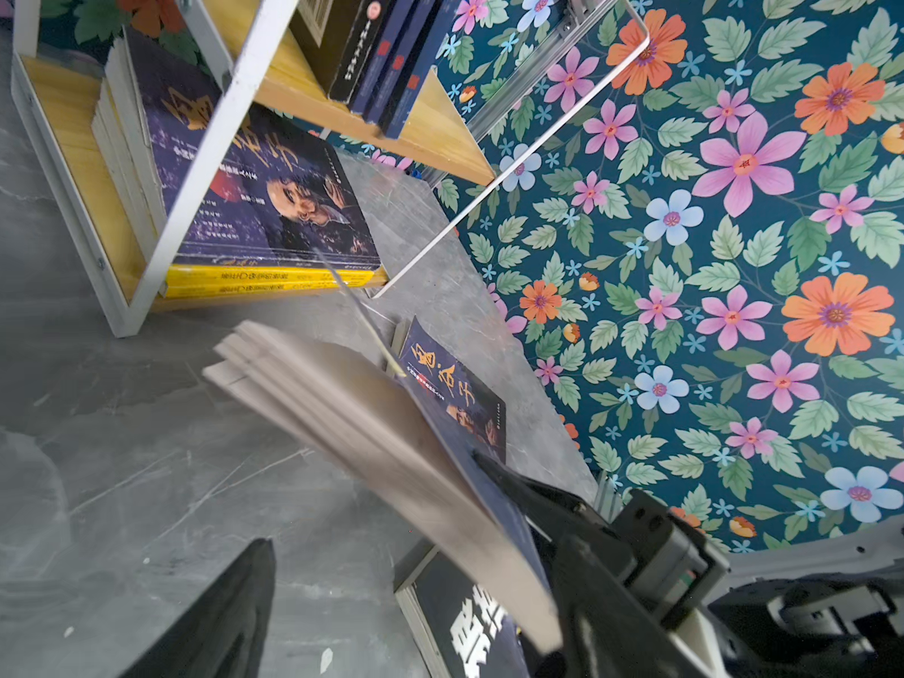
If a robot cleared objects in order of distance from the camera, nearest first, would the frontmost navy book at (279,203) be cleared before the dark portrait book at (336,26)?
No
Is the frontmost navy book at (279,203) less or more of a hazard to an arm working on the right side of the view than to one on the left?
Less
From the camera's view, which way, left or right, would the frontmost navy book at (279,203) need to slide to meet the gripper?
Right
